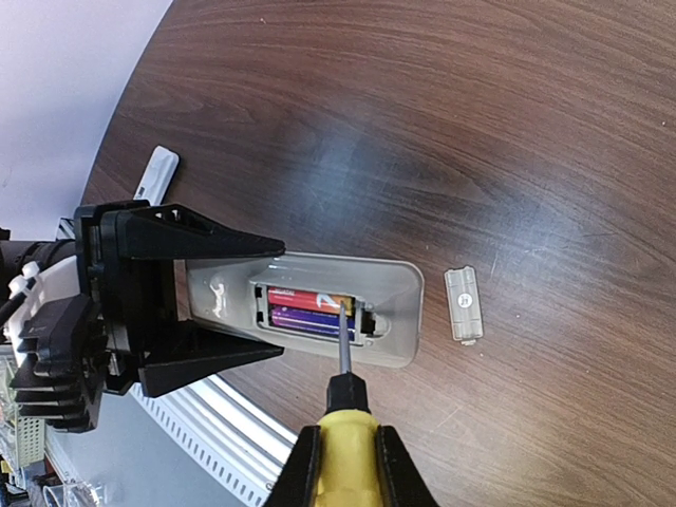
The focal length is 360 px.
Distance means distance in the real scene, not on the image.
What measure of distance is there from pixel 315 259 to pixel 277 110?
10.27 inches

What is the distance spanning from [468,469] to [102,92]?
760 mm

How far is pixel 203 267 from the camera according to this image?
0.182 metres

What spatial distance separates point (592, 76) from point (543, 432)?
1.021ft

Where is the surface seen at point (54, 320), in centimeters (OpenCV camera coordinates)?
(-9.4, 2.2, 8.9)

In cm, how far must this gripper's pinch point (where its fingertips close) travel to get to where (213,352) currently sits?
10.3

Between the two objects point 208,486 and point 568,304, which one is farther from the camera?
point 208,486

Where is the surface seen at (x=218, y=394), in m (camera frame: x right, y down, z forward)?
(-0.138, 0.158, 0.358)

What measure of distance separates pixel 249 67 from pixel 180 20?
0.244 metres

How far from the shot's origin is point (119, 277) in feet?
0.474

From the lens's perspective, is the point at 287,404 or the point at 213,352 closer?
the point at 213,352

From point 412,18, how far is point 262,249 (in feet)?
0.994

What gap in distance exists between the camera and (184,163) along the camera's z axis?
0.415 meters

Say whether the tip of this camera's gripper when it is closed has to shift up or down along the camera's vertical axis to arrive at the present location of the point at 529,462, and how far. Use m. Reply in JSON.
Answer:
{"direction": "down", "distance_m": 0.121}

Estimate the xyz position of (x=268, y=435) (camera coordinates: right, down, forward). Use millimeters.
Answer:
(-76, 189, 330)

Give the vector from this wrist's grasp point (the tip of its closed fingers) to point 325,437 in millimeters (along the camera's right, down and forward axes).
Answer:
(-6, -7, -10)

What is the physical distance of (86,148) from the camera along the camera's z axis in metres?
0.526

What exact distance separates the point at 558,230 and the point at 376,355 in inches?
7.56

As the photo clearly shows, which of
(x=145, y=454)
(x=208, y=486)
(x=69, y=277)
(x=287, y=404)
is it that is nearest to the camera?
(x=69, y=277)

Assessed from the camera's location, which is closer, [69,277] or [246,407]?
[69,277]

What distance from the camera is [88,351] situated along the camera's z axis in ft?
0.327

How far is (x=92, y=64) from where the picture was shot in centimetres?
46.7

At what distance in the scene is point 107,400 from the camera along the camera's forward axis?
44.6 cm

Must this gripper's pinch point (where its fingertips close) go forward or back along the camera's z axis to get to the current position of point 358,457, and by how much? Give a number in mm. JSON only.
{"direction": "back", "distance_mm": 19}

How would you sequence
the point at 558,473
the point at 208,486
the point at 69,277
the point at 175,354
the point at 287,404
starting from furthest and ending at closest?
the point at 208,486
the point at 287,404
the point at 558,473
the point at 175,354
the point at 69,277

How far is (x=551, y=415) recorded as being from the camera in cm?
23.5

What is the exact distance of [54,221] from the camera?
0.547m
